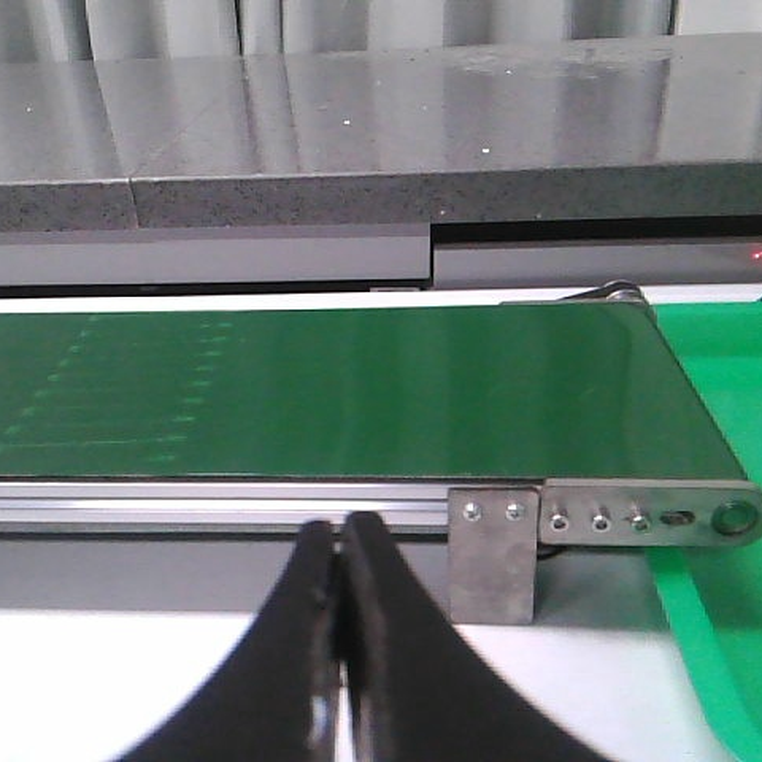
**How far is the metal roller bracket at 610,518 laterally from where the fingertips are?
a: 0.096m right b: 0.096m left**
a: 0.096m right

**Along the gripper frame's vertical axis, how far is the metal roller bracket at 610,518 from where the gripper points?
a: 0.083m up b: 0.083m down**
b: 0.083m down

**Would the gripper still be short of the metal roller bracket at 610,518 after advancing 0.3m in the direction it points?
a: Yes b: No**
b: No

